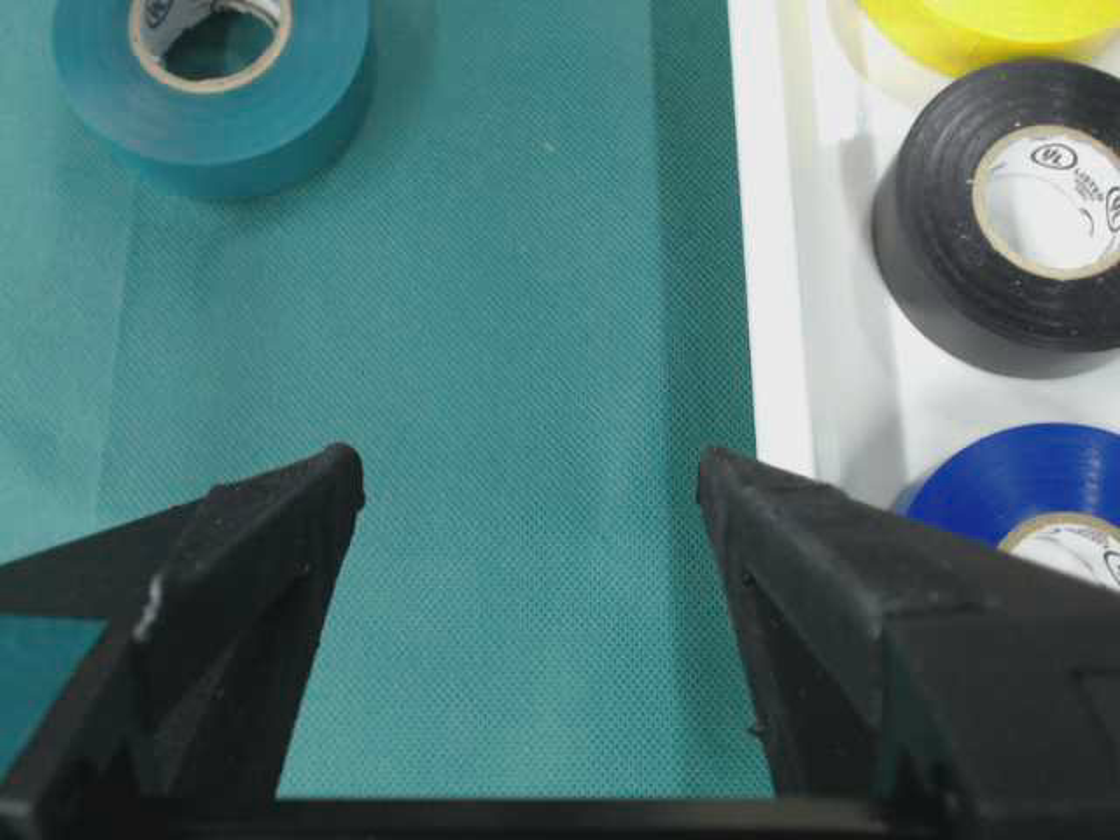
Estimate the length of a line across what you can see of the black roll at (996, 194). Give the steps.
Physical size ≈ 6.8 cm
Opposite edges: (996, 65), (996, 371)
Size in pixels = 371 - 65 = 306 px
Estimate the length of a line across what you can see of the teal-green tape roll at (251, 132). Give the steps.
Physical size ≈ 6.6 cm
Opposite edges: (69, 99), (368, 99)
Size in pixels = 368 - 69 = 299 px
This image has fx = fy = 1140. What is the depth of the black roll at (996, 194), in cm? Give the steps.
Distance = focal length × physical size / size in pixels = 1140 × 6.8 / 306 = 25.3 cm
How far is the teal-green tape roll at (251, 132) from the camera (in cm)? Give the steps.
Distance = focal length × physical size / size in pixels = 1140 × 6.6 / 299 = 25.2 cm
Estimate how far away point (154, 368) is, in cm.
25.6
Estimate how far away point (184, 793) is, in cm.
11.5
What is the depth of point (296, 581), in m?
0.129
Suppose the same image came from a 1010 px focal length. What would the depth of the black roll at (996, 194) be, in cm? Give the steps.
Distance = focal length × physical size / size in pixels = 1010 × 6.8 / 306 = 22.4 cm
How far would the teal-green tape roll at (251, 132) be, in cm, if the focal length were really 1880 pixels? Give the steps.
Distance = focal length × physical size / size in pixels = 1880 × 6.6 / 299 = 41.5 cm
